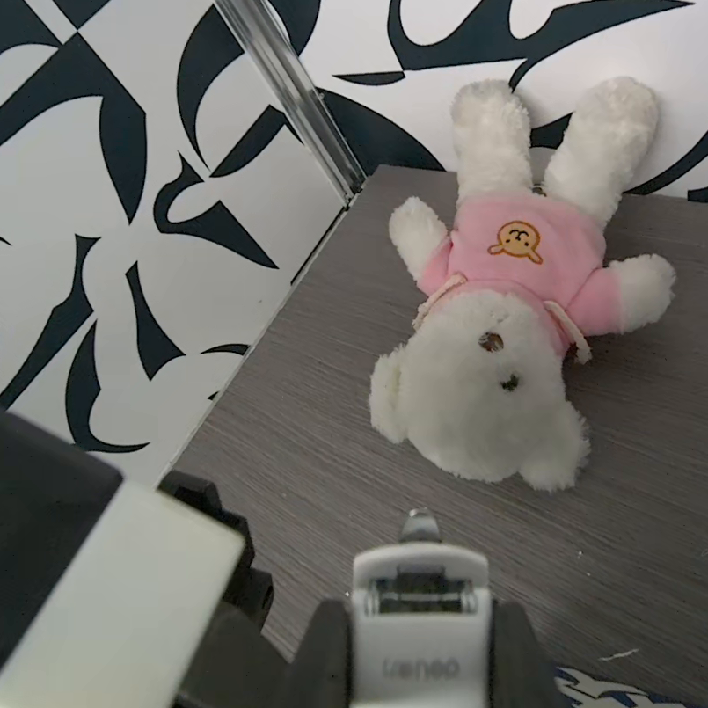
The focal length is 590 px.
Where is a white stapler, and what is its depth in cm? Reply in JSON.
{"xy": [420, 667], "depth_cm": 7.6}
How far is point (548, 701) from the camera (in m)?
0.07
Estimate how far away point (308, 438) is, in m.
0.53
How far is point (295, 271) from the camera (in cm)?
75.1
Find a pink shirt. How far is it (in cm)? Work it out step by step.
Pixel: (525, 270)
Edges: (451, 235), (620, 300)
Span in pixels = √((620 − 451)² + (300 − 235)²) = 181 px
Physical span ≈ 13.2 cm
Depth = focal length × physical span / span in pixels = 590 × 13.2 / 181 = 43.0 cm
